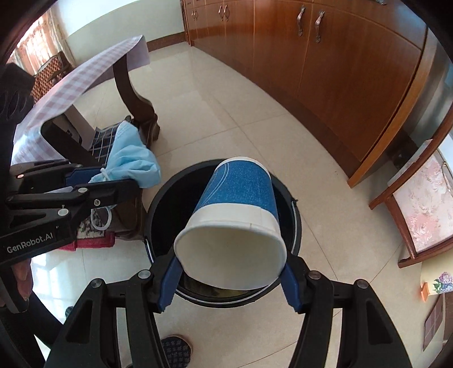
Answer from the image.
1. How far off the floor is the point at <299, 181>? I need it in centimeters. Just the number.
0.0
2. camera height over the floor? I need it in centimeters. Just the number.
48.9
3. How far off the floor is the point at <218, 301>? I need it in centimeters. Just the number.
24.8
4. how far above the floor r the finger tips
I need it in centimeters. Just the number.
35.8
